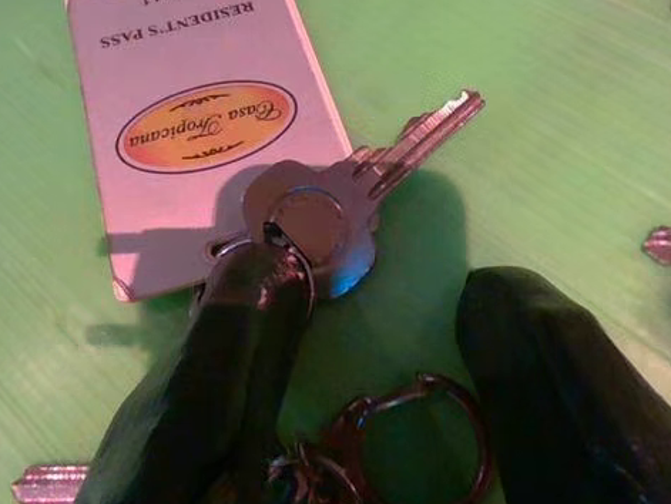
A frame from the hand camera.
Operator: Give me the range from the camera to the spot at pixel x=288, y=0.
A. 8.0 cm
B. 13.1 cm
Robot: B
Operator: Judge whether the spot at pixel x=110, y=291 lies more than 8 cm away from the camera.
A. No
B. Yes
Robot: B
Operator: Depth to the spot at pixel x=262, y=170, please.
A. 11.3 cm
B. 22.8 cm
C. 16.1 cm
Robot: A
Operator: the depth at the spot at pixel x=24, y=429?
A. 1.6 cm
B. 10.1 cm
C. 3.0 cm
D. 5.5 cm
Robot: B
Operator: Estimate the true distance between the spot at pixel x=284, y=121 and the spot at pixel x=24, y=429.
A. 7.5 cm
B. 16.2 cm
C. 3.4 cm
D. 35.4 cm
Robot: A
Operator: Compute the depth of the spot at pixel x=284, y=121 in camera coordinates.
A. 5.7 cm
B. 11.7 cm
Robot: B
Operator: Compute the depth of the spot at pixel x=76, y=144 in camera coordinates.
A. 12.1 cm
B. 23.9 cm
Robot: A
Operator: I'd like the distance from the camera to the spot at pixel x=422, y=228.
A. 36.3 cm
B. 24.3 cm
C. 11.0 cm
D. 16.3 cm
Robot: C
